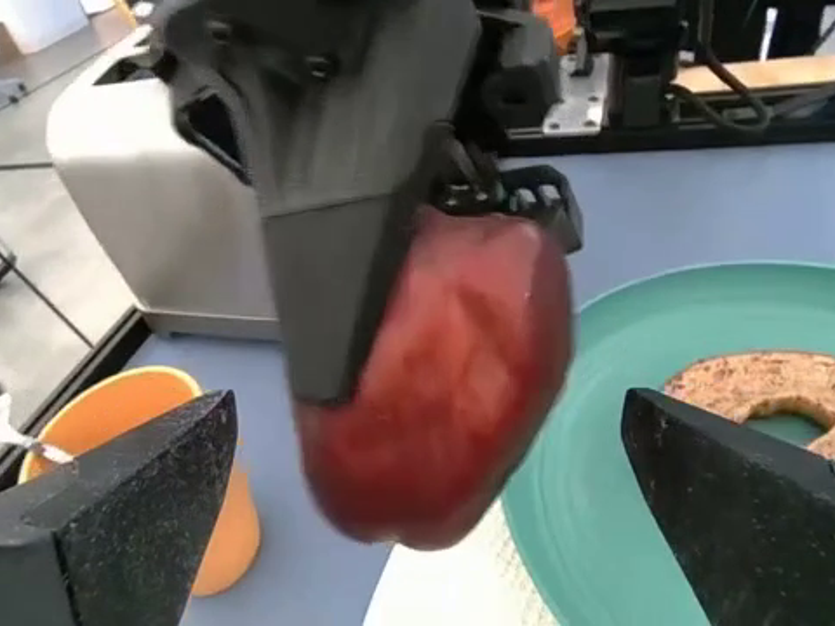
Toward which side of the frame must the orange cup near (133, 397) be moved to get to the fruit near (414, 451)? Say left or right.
right
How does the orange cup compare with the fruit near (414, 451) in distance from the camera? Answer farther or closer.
farther
